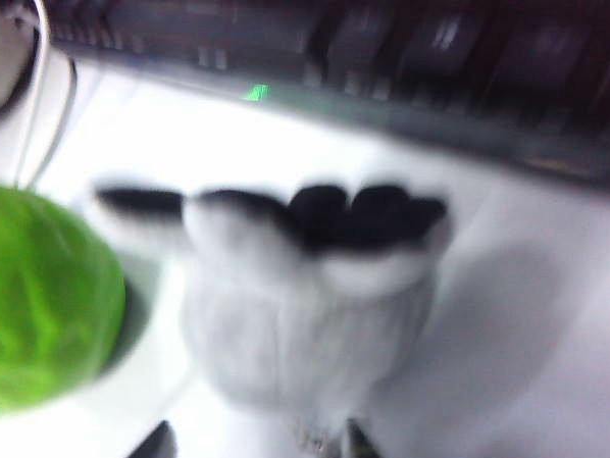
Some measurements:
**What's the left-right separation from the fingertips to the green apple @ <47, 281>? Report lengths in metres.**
0.069 m to the left

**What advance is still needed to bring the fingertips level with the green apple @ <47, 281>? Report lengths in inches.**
approximately 2.0 in

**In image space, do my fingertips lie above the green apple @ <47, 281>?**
no

